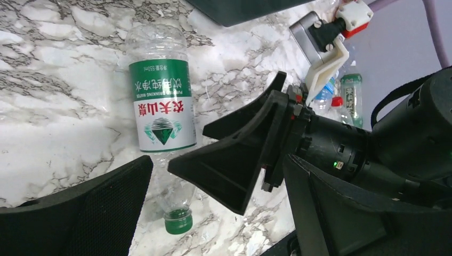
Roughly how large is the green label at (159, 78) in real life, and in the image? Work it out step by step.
Real span ≈ 5.6 cm
Endpoints: (131, 81), (188, 76)
Span in the image = √((188 - 131)² + (81 - 76)²) = 57 px
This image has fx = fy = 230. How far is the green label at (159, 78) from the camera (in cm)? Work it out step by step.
Depth = focal length × real span / span in the image = 230 × 5.6 / 57 = 22.6 cm
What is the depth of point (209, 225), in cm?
34.9
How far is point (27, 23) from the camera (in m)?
0.199
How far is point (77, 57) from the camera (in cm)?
22.5
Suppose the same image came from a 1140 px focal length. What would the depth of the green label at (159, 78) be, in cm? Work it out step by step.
Depth = focal length × real span / span in the image = 1140 × 5.6 / 57 = 112.0 cm
